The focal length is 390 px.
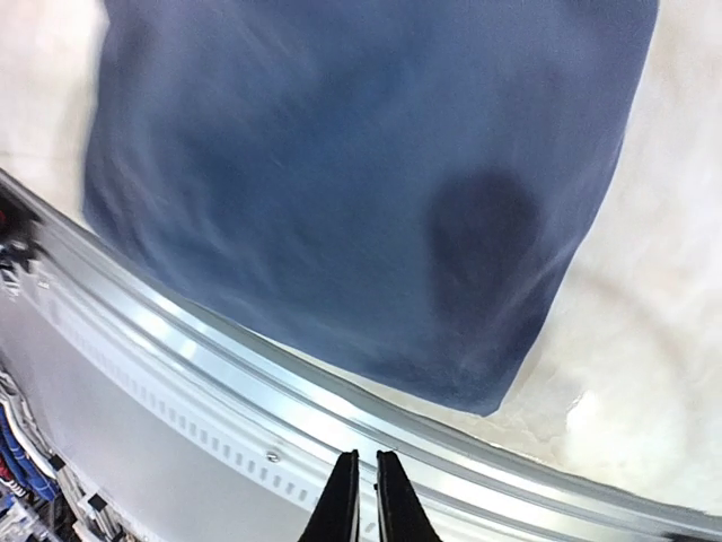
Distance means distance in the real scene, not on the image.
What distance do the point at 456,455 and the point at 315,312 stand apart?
114 millimetres

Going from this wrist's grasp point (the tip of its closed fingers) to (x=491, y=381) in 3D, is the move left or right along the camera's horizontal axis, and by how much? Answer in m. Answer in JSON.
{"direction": "right", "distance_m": 0.058}

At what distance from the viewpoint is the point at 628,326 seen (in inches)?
5.70

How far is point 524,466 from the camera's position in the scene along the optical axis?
185 mm

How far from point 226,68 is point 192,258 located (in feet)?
0.327

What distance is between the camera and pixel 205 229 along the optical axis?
0.189 meters

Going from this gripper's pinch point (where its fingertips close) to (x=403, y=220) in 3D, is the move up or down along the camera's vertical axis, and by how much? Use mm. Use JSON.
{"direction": "up", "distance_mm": 72}

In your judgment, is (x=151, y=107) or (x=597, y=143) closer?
(x=597, y=143)

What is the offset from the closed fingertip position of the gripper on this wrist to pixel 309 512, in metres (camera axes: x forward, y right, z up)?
(0.162, -0.042, -0.134)

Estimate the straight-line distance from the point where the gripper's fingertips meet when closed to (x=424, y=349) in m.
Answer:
0.082

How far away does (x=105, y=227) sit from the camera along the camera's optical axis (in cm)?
21.2

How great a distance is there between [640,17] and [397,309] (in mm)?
164

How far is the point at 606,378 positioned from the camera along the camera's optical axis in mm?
155

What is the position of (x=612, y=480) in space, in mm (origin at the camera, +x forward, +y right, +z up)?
(170, 147, -124)

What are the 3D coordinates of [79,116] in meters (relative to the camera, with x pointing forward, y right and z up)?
(0.210, -0.204, 0.110)

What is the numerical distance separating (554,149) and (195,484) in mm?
383

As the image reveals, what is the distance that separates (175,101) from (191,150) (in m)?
0.032

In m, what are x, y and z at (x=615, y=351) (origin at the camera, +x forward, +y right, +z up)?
(0.150, 0.118, -0.038)

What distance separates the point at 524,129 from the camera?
0.134 m

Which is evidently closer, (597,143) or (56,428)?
(597,143)

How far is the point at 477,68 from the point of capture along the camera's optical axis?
0.432ft

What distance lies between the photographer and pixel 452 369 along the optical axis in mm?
169

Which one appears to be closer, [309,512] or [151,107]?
[151,107]

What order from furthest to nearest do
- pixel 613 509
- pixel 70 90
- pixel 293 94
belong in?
1. pixel 70 90
2. pixel 613 509
3. pixel 293 94

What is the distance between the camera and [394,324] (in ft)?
0.555

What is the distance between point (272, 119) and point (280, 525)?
31.5cm

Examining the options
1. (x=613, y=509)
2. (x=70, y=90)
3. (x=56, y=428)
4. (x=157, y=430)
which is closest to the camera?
(x=613, y=509)
